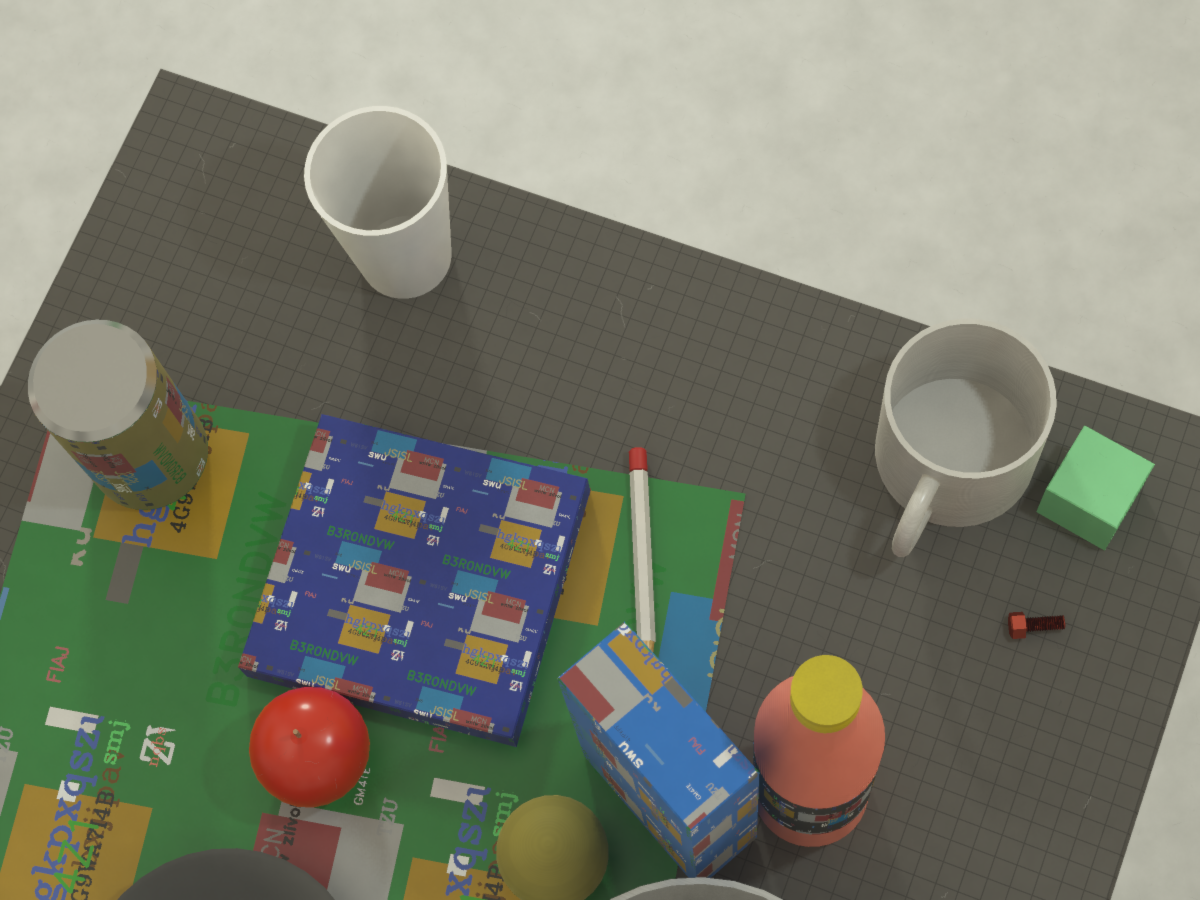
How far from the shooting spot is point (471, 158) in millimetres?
2282

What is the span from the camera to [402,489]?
1.19 meters

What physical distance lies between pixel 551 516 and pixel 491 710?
0.11 metres

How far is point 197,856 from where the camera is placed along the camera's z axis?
1.13 meters

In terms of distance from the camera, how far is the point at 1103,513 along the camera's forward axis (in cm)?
114.1

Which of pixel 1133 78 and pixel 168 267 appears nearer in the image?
pixel 168 267

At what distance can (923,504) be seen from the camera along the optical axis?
111.6cm

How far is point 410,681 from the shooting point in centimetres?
115.2

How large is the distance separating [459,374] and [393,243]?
0.10 metres

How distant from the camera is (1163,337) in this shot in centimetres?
217.3

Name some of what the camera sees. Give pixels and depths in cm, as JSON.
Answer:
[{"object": "cup", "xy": [384, 191], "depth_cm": 123.5}, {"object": "bolt", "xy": [1032, 624], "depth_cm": 115.7}]

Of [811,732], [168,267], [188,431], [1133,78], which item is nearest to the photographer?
[811,732]

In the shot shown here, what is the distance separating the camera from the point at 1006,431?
1.20 meters

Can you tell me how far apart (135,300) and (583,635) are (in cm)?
32.6

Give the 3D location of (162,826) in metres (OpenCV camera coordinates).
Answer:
(-0.230, 0.198, 1.159)

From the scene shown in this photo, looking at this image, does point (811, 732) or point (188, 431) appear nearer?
point (811, 732)

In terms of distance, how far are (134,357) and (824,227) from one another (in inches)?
48.18

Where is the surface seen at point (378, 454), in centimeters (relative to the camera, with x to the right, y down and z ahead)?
(-12.0, 0.2, 119.4)
